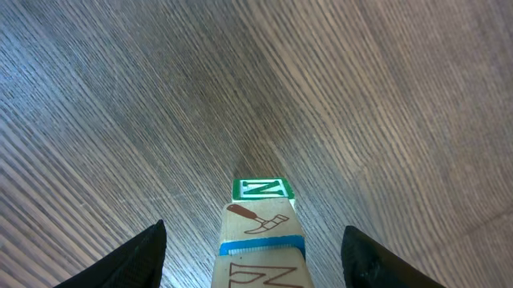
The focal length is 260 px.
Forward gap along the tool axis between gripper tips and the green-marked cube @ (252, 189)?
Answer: about 0.037 m
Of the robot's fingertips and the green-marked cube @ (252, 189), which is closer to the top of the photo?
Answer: the green-marked cube @ (252, 189)
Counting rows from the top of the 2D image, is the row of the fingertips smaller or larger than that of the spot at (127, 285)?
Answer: smaller
